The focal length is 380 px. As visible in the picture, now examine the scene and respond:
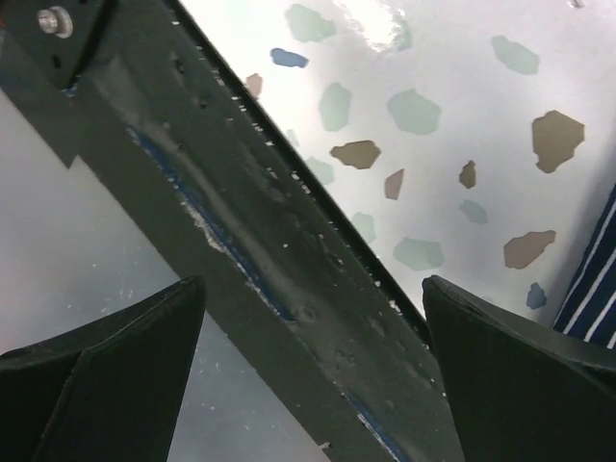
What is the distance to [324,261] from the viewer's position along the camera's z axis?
0.597ft

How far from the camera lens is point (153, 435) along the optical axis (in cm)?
10.3

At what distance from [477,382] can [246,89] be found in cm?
14.0

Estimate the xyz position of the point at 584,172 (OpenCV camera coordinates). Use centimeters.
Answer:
(8.8, -2.1, 12.2)

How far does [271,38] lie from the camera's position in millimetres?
148

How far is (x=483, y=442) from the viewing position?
96 mm

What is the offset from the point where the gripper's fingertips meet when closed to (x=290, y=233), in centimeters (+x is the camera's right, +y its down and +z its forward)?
(-1.1, -2.0, 3.4)

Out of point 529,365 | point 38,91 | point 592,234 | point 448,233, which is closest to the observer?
point 529,365

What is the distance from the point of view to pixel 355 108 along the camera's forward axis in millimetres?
146

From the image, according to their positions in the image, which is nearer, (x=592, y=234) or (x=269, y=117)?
(x=592, y=234)

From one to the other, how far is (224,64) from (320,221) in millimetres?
79

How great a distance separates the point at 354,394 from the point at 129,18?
0.219 m

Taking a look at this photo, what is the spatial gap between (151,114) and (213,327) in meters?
0.130

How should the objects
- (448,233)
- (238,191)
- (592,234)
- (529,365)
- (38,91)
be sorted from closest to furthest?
(529,365)
(592,234)
(448,233)
(238,191)
(38,91)

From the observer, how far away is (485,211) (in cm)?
14.2

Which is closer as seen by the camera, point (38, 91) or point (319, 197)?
point (319, 197)

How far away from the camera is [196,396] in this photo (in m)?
0.287

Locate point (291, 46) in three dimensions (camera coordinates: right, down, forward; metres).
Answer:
(-0.009, -0.074, 0.146)

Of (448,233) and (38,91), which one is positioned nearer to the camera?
(448,233)

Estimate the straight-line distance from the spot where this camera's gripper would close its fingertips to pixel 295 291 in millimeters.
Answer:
50

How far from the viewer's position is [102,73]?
0.615ft

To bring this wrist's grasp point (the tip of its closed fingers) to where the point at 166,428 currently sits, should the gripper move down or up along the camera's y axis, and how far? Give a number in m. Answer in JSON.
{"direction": "down", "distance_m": 0.039}

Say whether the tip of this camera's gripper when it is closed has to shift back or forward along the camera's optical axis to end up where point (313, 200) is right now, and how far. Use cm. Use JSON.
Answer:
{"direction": "forward", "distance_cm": 2.1}

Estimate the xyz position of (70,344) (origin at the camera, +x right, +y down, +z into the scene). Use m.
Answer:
(-0.052, 0.023, 0.079)

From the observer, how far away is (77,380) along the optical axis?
7.0 cm

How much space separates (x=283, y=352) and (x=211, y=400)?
102 mm

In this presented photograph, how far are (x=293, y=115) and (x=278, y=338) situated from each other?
12.3 centimetres
